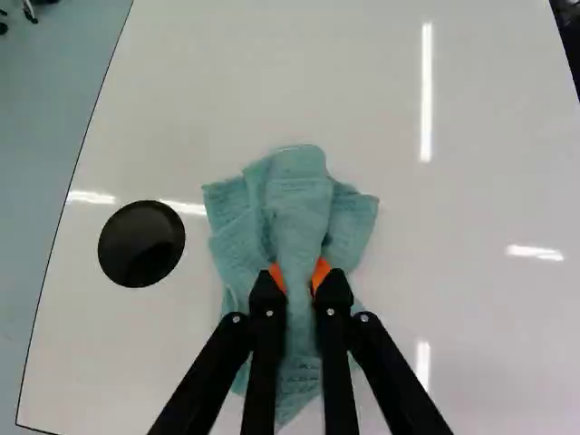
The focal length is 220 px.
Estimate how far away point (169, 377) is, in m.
0.195
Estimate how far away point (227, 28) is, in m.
0.277
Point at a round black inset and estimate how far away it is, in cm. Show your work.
Position in the image: (141, 240)
Endpoints: (108, 276), (173, 211)
Size in the image = √((173 - 108)² + (276 - 211)²) = 92 px
Real size ≈ 9.0 cm
Depth = focal length × real size / size in the image = 220 × 9.0 / 92 = 21.5 cm
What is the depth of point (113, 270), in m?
0.214
